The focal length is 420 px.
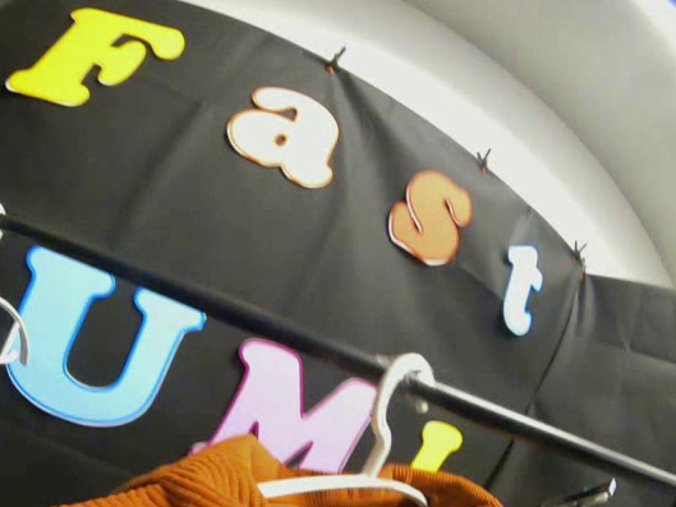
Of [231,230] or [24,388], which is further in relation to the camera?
[231,230]

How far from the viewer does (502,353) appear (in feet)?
2.93

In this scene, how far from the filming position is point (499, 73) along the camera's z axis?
1.73m

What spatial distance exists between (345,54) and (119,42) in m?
0.61

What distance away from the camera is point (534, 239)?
1.06 metres

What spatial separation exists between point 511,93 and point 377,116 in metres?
1.19

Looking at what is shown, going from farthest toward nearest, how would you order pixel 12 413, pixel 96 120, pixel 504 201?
pixel 504 201
pixel 96 120
pixel 12 413

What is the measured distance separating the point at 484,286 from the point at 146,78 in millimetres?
904

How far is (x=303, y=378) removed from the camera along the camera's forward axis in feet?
2.35

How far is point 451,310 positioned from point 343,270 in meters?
0.29

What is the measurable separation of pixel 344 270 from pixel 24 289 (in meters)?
0.60

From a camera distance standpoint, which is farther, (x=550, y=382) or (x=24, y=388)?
(x=550, y=382)

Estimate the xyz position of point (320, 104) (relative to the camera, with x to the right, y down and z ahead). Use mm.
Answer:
(-17, -391, 892)

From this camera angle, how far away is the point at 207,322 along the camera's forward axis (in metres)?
0.66

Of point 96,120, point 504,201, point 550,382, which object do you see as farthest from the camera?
point 504,201

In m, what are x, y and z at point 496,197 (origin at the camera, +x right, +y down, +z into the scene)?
(0.446, -0.189, 1.074)

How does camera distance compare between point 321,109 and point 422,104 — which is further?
point 422,104

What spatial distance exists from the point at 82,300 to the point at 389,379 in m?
0.56

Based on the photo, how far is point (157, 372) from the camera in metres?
0.60

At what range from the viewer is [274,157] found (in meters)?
0.80

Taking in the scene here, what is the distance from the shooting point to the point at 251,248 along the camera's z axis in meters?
0.74

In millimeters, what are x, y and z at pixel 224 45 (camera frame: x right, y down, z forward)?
(-209, -559, 813)

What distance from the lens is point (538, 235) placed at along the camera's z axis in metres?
1.07
